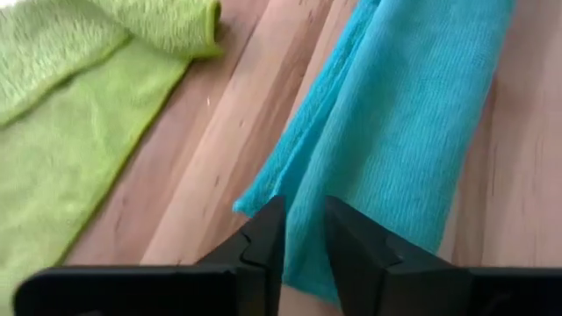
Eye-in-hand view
Question: What's the sideways correction so the jaws line up with the teal cloth at (373, 144) in cm? Round it. Format: JSON Count left as positive.
Answer: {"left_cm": -3}

Question: vertical offset, wrist-cam image, gripper line to the teal cloth at (373, 144)
[cm] Round it. Format: JSON Count down as positive.
Answer: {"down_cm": -2}

Question: Which direction, left or right, aligns the end effector with the towel at (97, 53)? Format: JSON
Answer: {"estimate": "left"}

Question: From what the wrist cam shows, up or down to be dead-on the towel at (97, 53)? Format: JSON
Answer: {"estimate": "up"}

Question: would 20 centimeters of forward travel leave the gripper short of the towel at (97, 53)
Format: JSON
Answer: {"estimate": false}

Question: In the direction the gripper is pointing, how far off is the teal cloth at (373, 144) in cm? Round it. Format: JSON
Answer: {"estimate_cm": 2}

